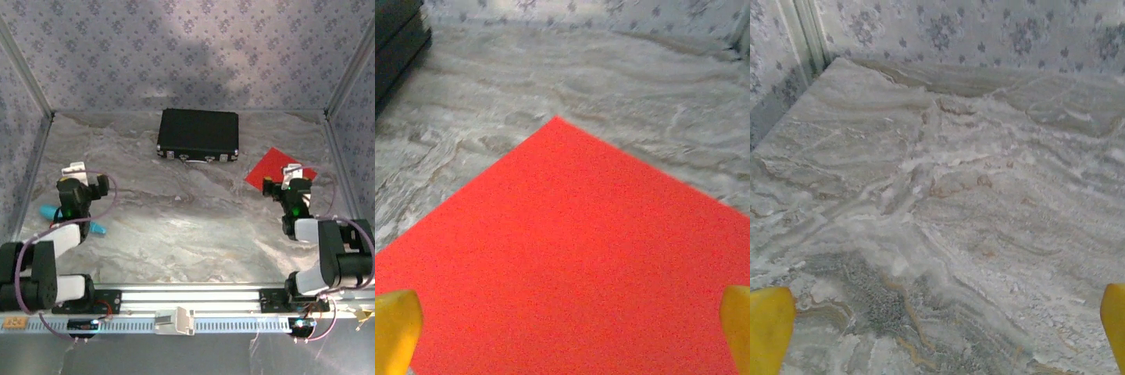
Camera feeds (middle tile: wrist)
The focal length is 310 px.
Relative to the camera, is the spot at pixel (609, 314) farther off than the spot at pixel (402, 348)?
Yes.
Relative to the camera, is the spot at pixel (726, 356) farther off than the sheet seen at (575, 235)?
No.
Relative to the camera, is the spot at pixel (727, 65) farther off than the spot at pixel (710, 119)?
Yes.
What depth would a depth sensor at the camera report for the spot at pixel (714, 342)?
15.8 cm.
Give me the depth of the spot at pixel (576, 282).
17.6 cm.
What distance separates the spot at pixel (714, 342) from the sheet seen at (575, 235)?
9.6 cm.
